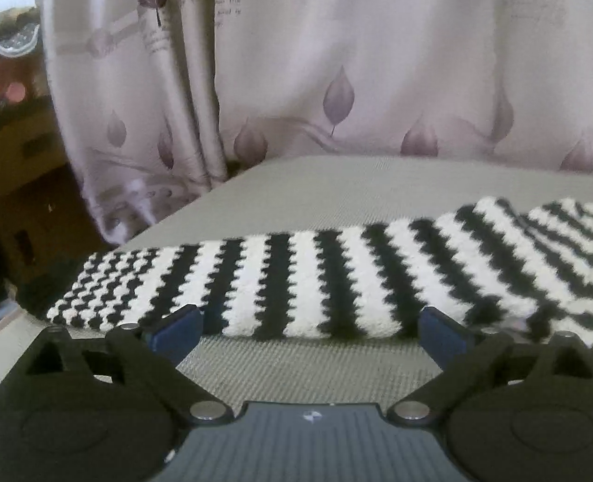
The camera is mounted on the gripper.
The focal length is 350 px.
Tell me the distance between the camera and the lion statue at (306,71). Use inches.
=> Not in view
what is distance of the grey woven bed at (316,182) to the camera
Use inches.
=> 17.7 inches
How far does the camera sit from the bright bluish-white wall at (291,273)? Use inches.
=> No bright bluish-white wall in this image
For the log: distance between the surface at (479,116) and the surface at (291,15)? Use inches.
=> 12.3 inches
